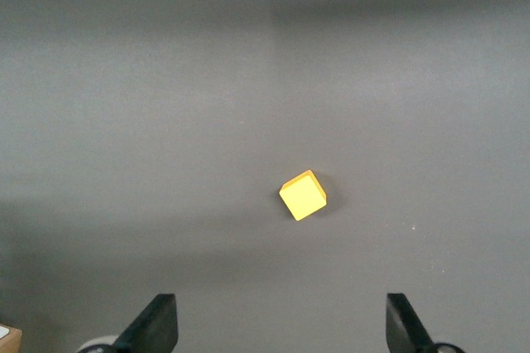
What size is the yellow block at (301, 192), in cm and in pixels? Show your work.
True size ≈ 5.7 cm
Edge pixels: (293, 178), (313, 213)
Size in the image = √((313 − 293)² + (213 − 178)²) = 40 px
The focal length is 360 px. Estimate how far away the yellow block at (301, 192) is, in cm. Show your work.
Distance = focal length × true size / size in the image = 360 × 5.7 / 40 = 51.3 cm
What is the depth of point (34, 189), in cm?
58.5
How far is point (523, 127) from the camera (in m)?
0.520
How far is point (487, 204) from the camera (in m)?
0.544
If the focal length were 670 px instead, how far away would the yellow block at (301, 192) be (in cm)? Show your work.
Distance = focal length × true size / size in the image = 670 × 5.7 / 40 = 95.5 cm
